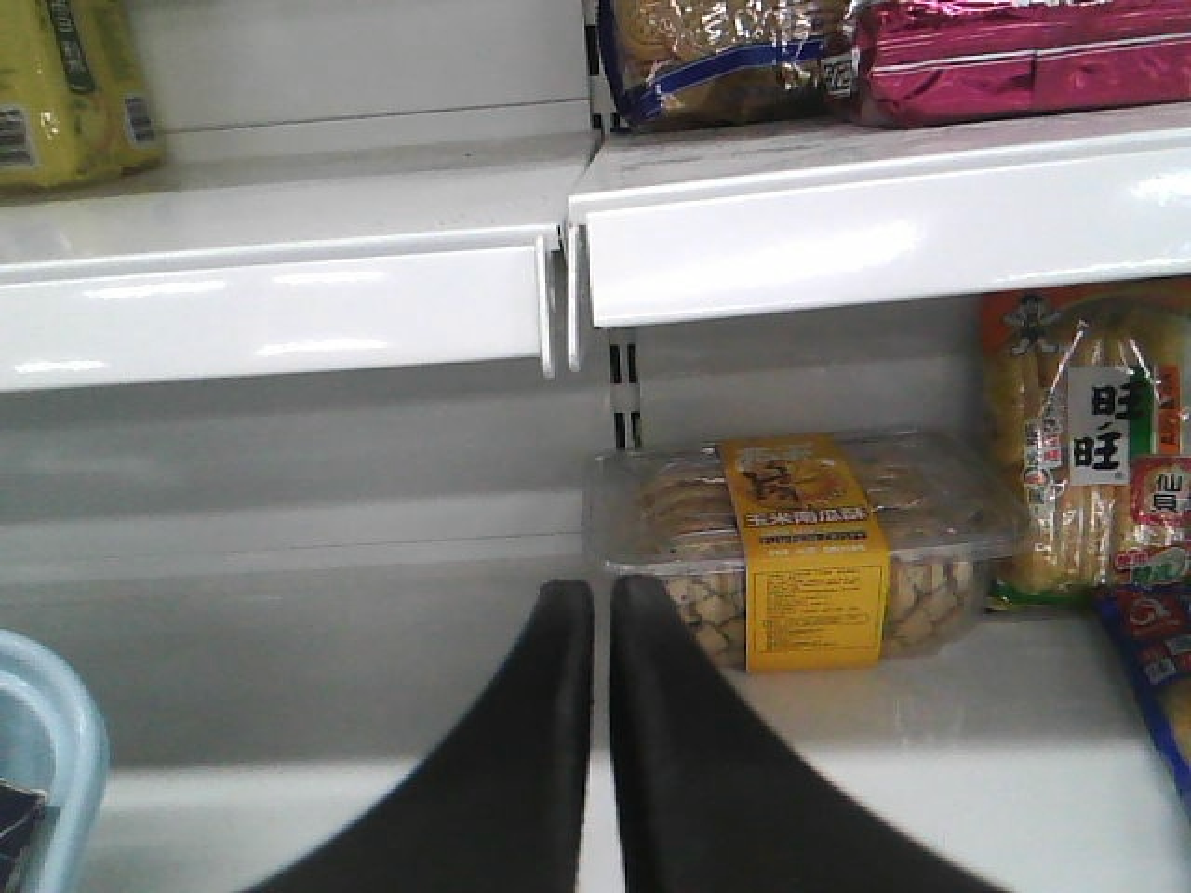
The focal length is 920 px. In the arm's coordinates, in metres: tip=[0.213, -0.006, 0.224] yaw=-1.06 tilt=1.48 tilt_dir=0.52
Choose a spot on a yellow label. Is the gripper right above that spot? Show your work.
Yellow label: pixel (816, 553)
Going straight down, the gripper lands at: (595, 643)
Error right in the picture: about 0.099 m
Error up in the picture: about 0.296 m
Picture right, in the arm's axes = (cos(yaw), sin(yaw)) = (cos(-1.06), sin(-1.06)) = (0.489, -0.872)
Picture up, in the arm's axes = (-sin(yaw), cos(yaw)) = (0.872, 0.489)
Move = error right * picture right + error up * picture up = 0.099 * (0.489, -0.872) + 0.296 * (0.872, 0.489) = (0.307, 0.058) m
New position = tip + move = (0.213, -0.006) + (0.307, 0.058) = (0.520, 0.052) m
Length of the move = sqrt(0.307^2 + 0.058^2) = 0.312 m
Lined up (within 0.02 m)? 0.312 >= 0.02, so no
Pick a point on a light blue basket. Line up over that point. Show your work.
Light blue basket: pixel (51, 724)
Going straight down, the gripper lands at: (595, 643)
Error right in the picture: about -0.190 m
Error up in the picture: about 0.136 m, after correcting for the viewing angle (in raw pixels, the point is below the landing spot)
Picture right, in the arm's axes = (cos(yaw), sin(yaw)) = (cos(-1.06), sin(-1.06)) = (0.489, -0.872)
Picture up, in the arm's axes = (-sin(yaw), cos(yaw)) = (0.872, 0.489)
Move = error right * picture right + error up * picture up = -0.190 * (0.489, -0.872) + 0.136 * (0.872, 0.489) = (0.026, 0.232) m
New position = tip + move = (0.213, -0.006) + (0.026, 0.232) = (0.239, 0.226) m
Length of the move = sqrt(0.026^2 + 0.232^2) = 0.233 m
Lined up already (within 0.02 m)? 0.233 >= 0.02, so no
